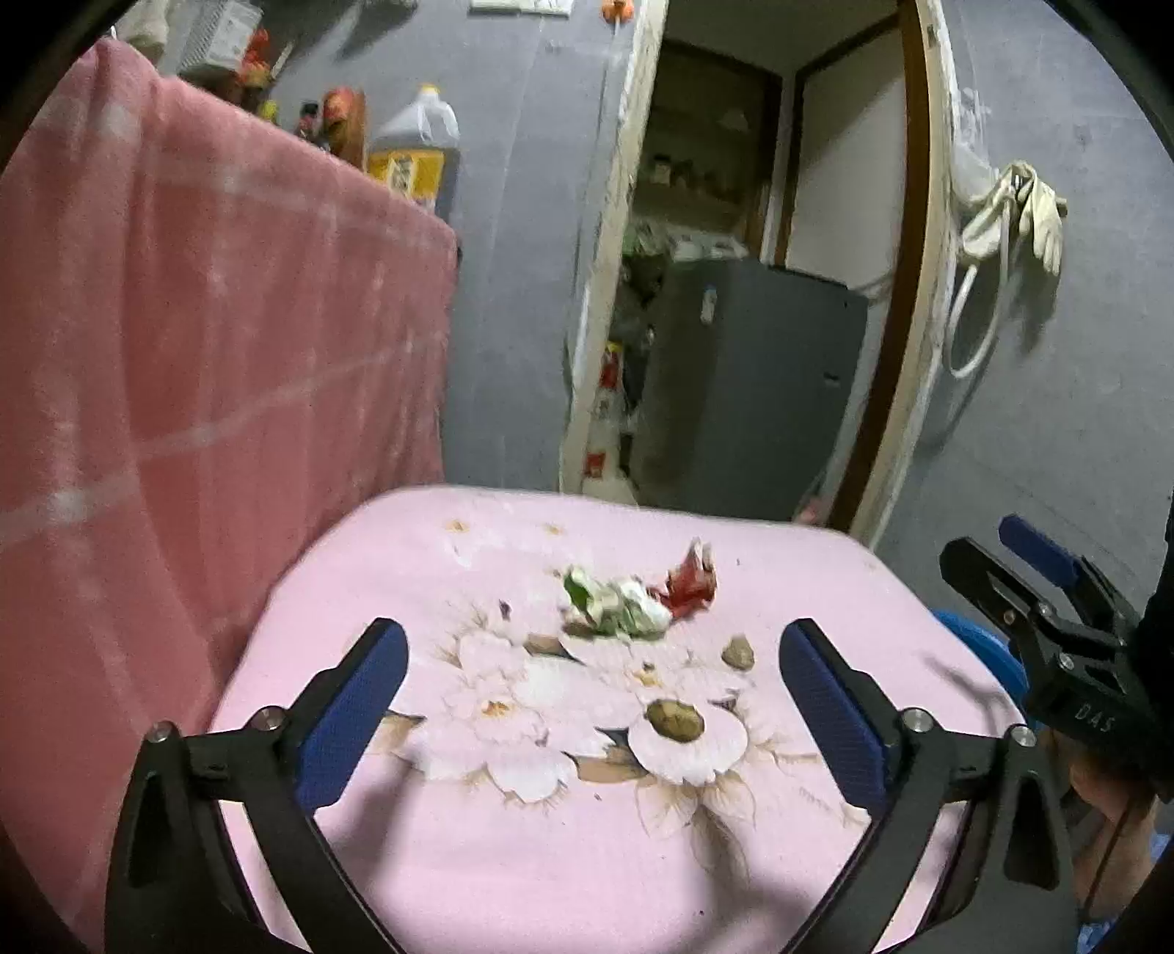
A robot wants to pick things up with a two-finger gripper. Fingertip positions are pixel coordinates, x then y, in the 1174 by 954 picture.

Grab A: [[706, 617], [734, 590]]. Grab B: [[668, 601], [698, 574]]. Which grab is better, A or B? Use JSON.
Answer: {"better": "B", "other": "slips"}

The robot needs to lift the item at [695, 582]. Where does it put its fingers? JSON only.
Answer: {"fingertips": [[663, 586], [725, 585]]}

